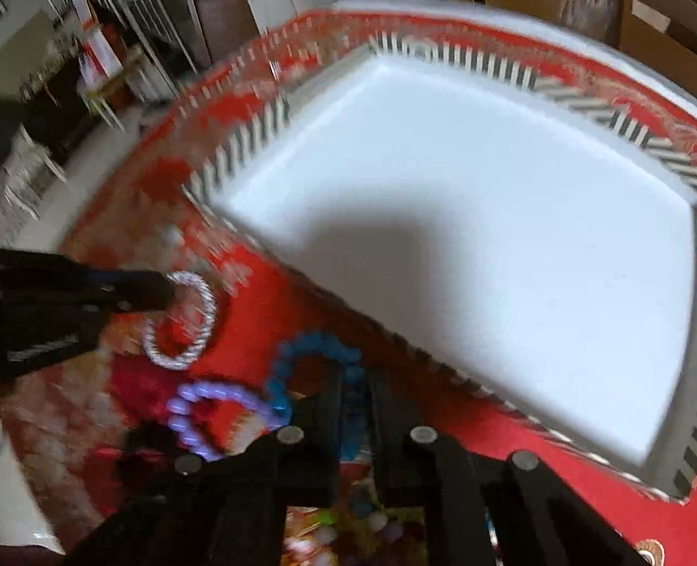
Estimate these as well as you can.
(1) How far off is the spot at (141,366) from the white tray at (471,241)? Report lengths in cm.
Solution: Around 19.7 centimetres.
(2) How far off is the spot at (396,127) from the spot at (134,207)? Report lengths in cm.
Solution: Around 23.9 centimetres.
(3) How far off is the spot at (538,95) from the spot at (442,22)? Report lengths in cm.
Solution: Around 22.0 centimetres.
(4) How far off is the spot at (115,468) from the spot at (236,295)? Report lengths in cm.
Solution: Around 12.6 centimetres.
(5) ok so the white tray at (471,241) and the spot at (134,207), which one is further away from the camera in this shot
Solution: The spot at (134,207).
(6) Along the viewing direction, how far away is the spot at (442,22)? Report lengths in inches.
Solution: Around 12.3 inches.
